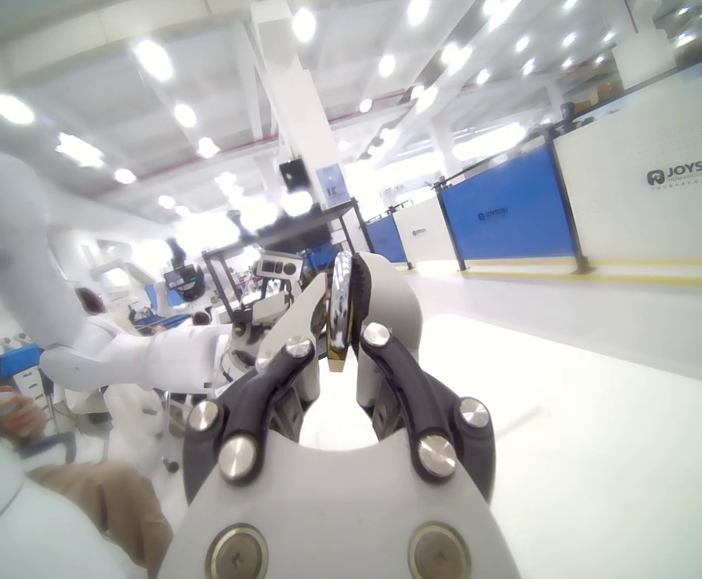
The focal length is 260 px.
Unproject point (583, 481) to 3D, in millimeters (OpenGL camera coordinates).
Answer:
(240, -199, -235)

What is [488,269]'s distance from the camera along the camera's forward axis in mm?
2961

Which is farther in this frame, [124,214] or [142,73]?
[124,214]

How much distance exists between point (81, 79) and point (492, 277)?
15.131 feet

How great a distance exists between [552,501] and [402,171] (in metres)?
5.94

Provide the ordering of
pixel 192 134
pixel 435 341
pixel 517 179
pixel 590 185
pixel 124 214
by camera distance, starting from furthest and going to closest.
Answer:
pixel 124 214, pixel 192 134, pixel 517 179, pixel 590 185, pixel 435 341

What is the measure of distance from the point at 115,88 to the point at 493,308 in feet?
14.32

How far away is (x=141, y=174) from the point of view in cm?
425.7

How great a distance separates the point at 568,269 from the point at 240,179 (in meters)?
5.26

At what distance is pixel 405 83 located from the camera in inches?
166.21

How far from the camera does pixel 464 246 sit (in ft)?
10.78

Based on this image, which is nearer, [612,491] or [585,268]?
[612,491]

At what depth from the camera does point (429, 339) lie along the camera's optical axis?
2.164ft

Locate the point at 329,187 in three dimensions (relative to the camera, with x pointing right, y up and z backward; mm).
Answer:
(-125, 888, -2514)

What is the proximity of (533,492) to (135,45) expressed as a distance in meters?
3.83

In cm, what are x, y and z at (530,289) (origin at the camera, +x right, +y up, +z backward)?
(155.2, -7.9, -211.0)

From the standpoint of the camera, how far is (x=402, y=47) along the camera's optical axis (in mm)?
3443

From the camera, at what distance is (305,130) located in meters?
2.42

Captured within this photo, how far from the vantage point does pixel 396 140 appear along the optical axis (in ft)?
16.97

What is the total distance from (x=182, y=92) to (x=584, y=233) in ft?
14.38

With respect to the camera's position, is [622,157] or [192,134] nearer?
[622,157]

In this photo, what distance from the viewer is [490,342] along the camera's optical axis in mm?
534

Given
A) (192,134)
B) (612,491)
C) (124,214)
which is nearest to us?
(612,491)
